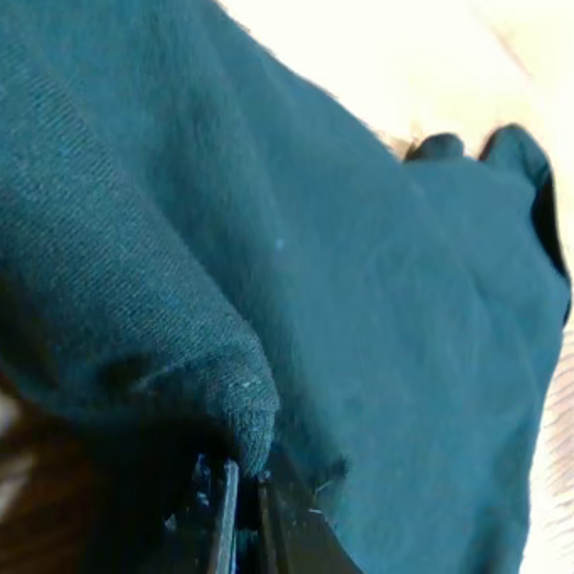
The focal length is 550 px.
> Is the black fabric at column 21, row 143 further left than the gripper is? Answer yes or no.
Yes.
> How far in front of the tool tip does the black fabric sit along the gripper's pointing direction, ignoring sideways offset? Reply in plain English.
Counting only the direction the gripper points, the black fabric is ahead of the jaw tips by 1.1 inches.
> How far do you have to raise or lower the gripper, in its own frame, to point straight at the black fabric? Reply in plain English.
On the wrist cam picture, the black fabric is away from where the fingers aim, vertically, by 2.0 inches up.
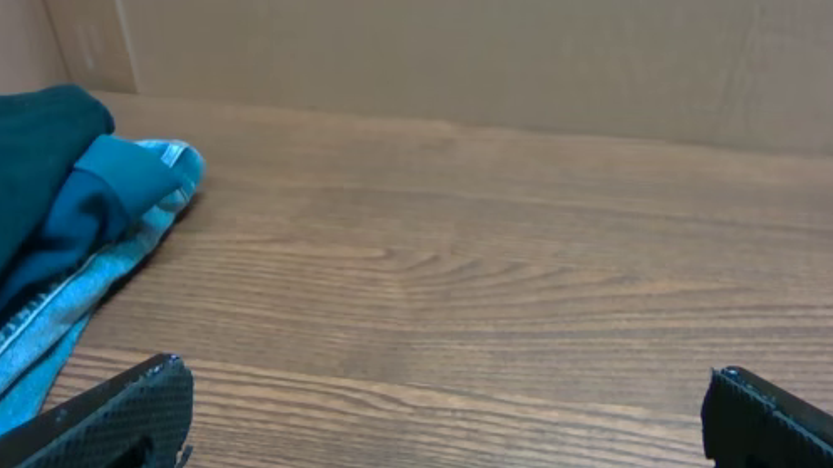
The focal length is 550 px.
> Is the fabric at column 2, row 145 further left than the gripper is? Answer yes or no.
Yes.
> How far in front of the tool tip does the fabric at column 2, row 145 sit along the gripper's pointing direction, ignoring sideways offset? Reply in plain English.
Counting only the direction the gripper points, the fabric at column 2, row 145 is ahead of the jaw tips by 7.4 inches.
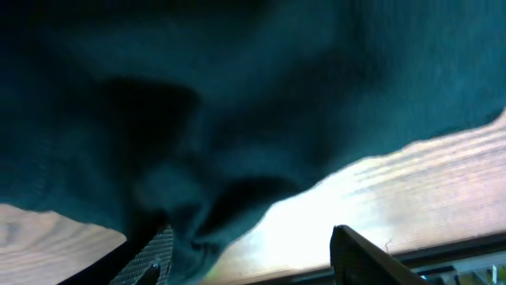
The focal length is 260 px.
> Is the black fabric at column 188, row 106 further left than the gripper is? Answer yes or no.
Yes.
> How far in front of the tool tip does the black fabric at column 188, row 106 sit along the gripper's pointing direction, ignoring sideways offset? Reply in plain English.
Counting only the direction the gripper points, the black fabric at column 188, row 106 is ahead of the jaw tips by 1.0 inches.
